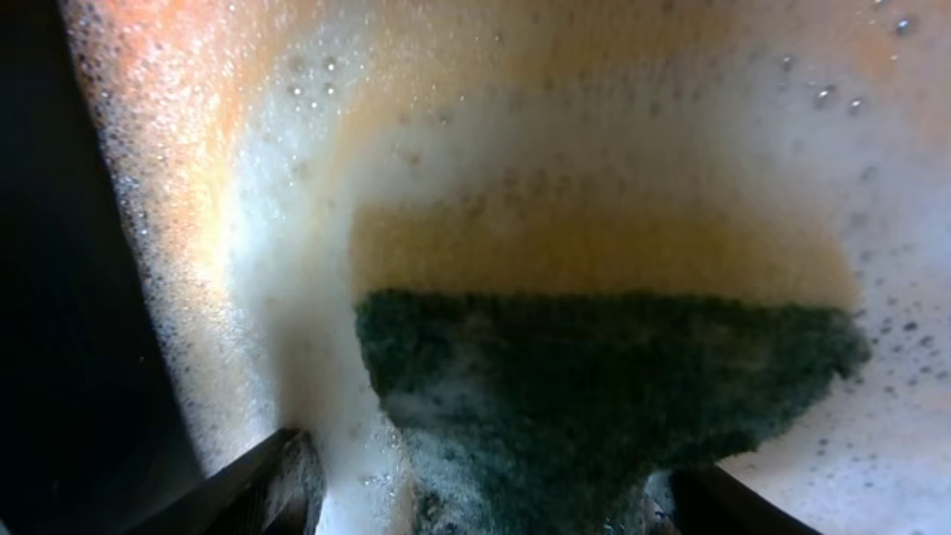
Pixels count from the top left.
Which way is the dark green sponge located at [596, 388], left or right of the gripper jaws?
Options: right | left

right

